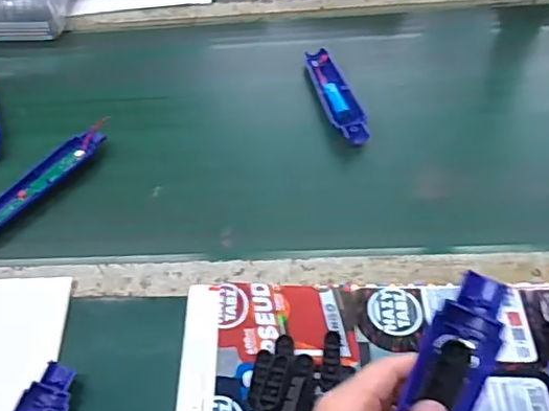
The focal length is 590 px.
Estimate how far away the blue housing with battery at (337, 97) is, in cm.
69.3
